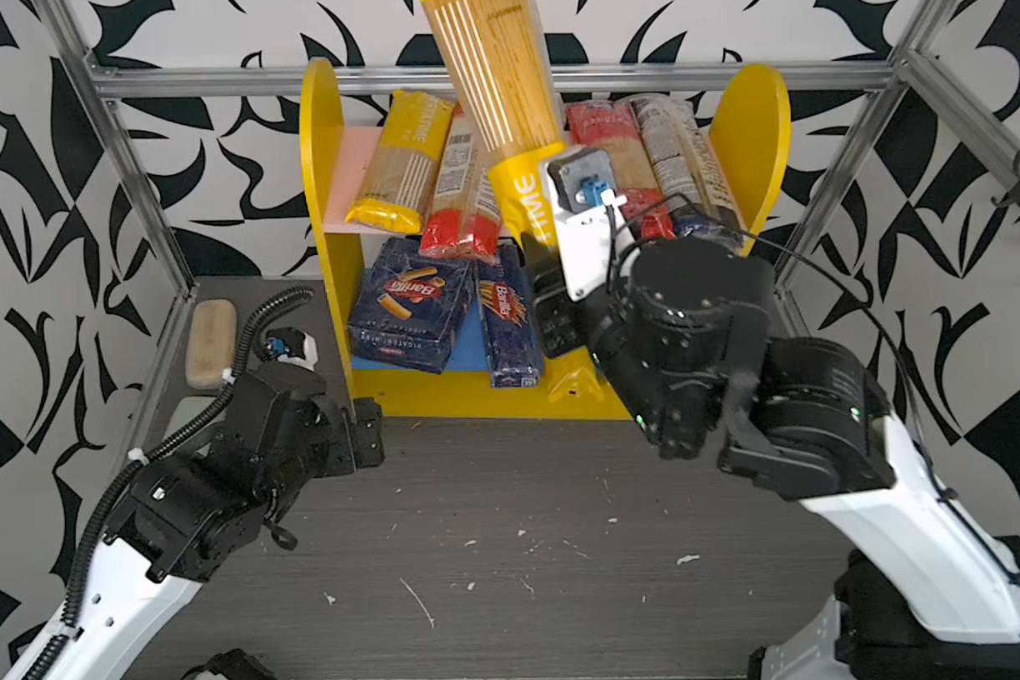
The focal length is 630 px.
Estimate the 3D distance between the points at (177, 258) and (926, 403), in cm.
127.0
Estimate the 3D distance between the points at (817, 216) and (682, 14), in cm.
47.2
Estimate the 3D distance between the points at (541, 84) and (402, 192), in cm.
28.1
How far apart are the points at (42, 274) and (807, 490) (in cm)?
93.1
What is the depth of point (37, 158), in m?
0.862
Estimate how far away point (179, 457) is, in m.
0.480
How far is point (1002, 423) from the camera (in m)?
0.798
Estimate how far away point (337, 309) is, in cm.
83.1
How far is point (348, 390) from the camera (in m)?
0.976
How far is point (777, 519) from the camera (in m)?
0.650
